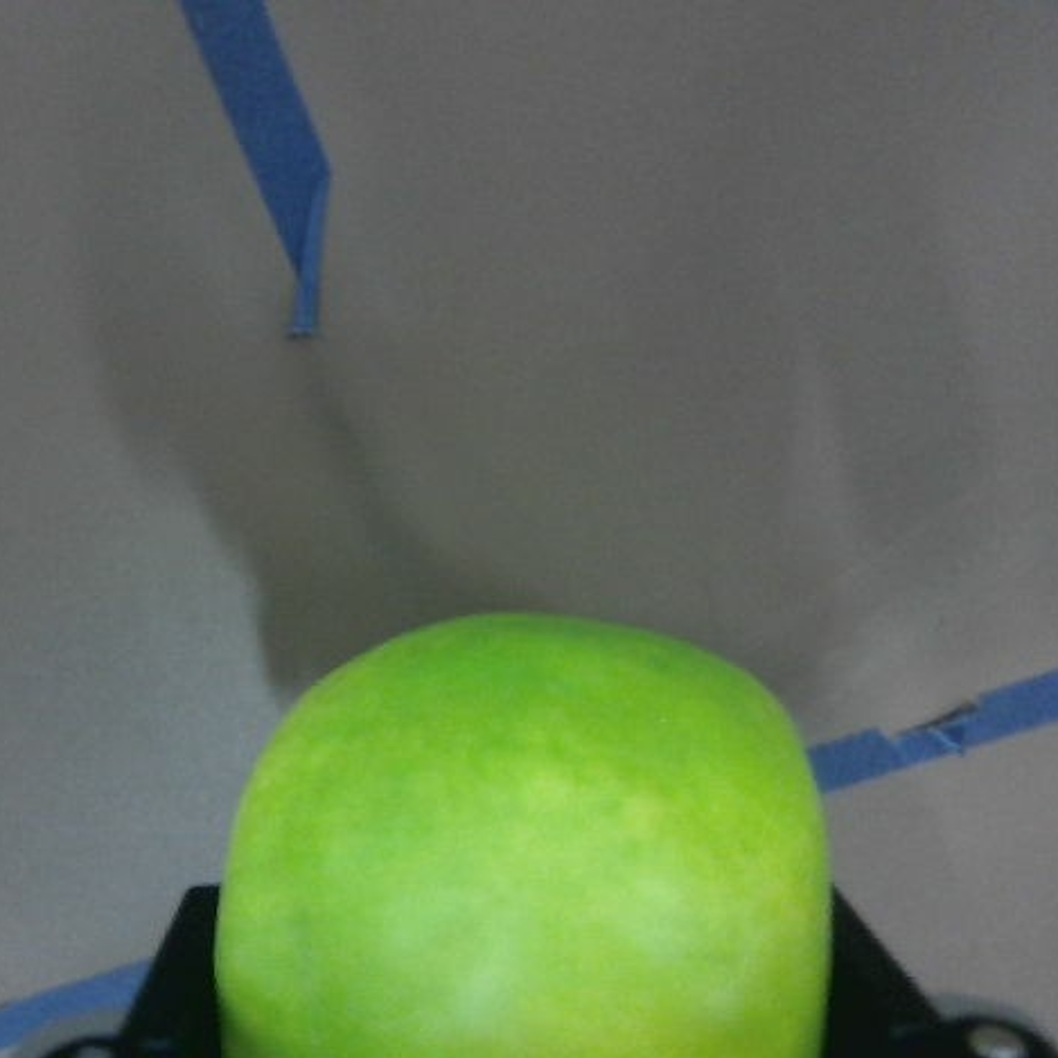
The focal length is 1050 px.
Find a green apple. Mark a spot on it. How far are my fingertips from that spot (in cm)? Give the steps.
Where the fingertips would meet: pixel (501, 919), depth ≈ 16.0 cm
Green apple: pixel (526, 851), depth ≈ 12.5 cm
Forward = object depth − fingertip depth = 12.5 − 16.0 = -3.5 cm
Right of the fingertips ≈ 0.0 cm
Down from the fingertips ≈ -2.1 cm
Straight-line distance = √(forward² + right² + down²) = √((-3.5)² + 0.0² + (-2.1)²) = 4.1 cm
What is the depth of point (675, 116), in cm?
13.7
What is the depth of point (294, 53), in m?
0.14
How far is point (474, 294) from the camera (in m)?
0.15
